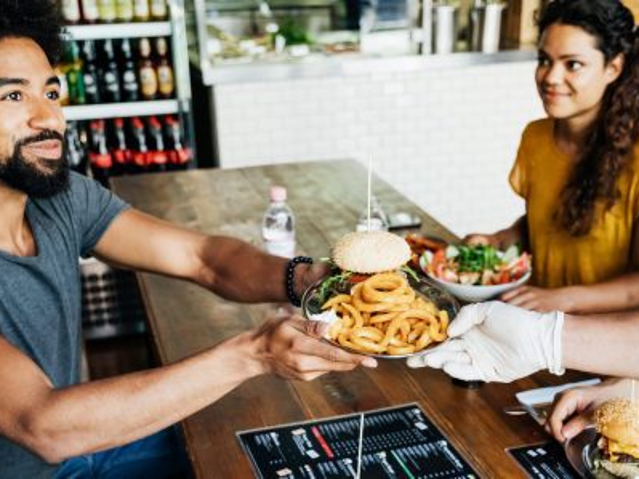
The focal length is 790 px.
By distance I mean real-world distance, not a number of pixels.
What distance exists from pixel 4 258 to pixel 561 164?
1718 millimetres

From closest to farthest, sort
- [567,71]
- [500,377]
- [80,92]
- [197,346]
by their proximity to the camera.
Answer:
[500,377], [197,346], [567,71], [80,92]

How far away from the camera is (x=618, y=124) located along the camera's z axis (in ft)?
7.64

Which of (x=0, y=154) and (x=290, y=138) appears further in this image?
(x=290, y=138)

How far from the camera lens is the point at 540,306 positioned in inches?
80.8

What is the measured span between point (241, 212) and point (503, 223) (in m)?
2.64

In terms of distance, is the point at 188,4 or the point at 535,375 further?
the point at 188,4

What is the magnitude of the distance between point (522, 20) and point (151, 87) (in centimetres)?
215

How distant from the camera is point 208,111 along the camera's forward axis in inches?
179

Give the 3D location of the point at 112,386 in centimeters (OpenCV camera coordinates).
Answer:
(-38, 27, 149)

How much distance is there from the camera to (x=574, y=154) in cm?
254

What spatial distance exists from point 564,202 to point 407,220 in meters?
0.54

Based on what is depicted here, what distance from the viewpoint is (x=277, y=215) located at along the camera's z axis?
8.73 ft

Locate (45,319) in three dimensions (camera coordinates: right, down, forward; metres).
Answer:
(-0.62, 0.18, 1.83)

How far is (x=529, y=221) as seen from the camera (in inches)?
107

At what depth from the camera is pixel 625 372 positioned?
1561 mm

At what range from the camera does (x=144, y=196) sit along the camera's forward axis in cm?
315

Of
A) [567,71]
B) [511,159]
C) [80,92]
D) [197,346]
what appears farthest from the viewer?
[511,159]

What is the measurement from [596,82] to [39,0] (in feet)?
5.23

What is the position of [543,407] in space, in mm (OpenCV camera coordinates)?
(478, 358, 1665)

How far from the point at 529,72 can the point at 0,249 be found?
3617 mm

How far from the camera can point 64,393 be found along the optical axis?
1.47 meters

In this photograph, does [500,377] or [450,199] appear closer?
[500,377]
